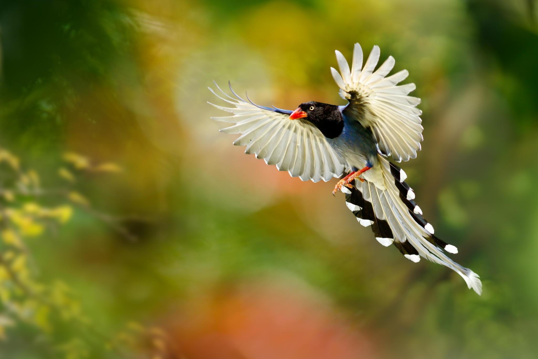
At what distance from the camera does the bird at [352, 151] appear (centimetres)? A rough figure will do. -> 118
